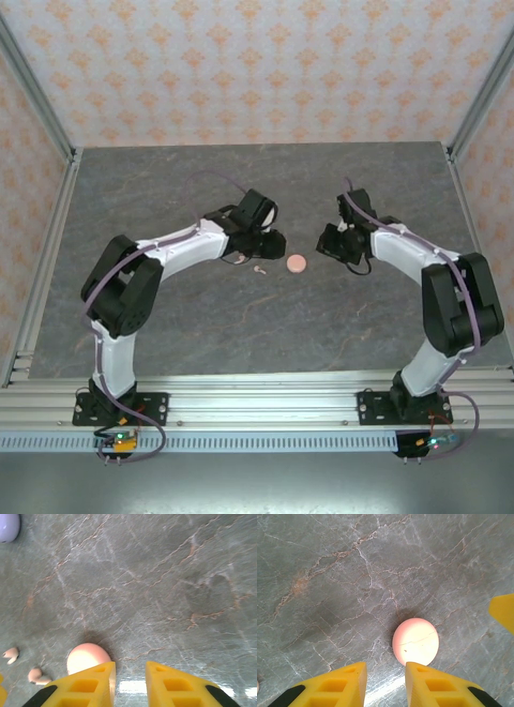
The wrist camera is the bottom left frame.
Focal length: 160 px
**State the up/down offset of the round lilac case @ (x=7, y=527) from the gripper's pointing line in the gripper's own frame.**
79 millimetres up

**Determine the left-right offset of the round lilac case @ (x=7, y=527) from the fingertips.**
136 millimetres left

**In gripper-forward terms, how far away is the round lilac case @ (x=7, y=527) from the tips?**
127 millimetres

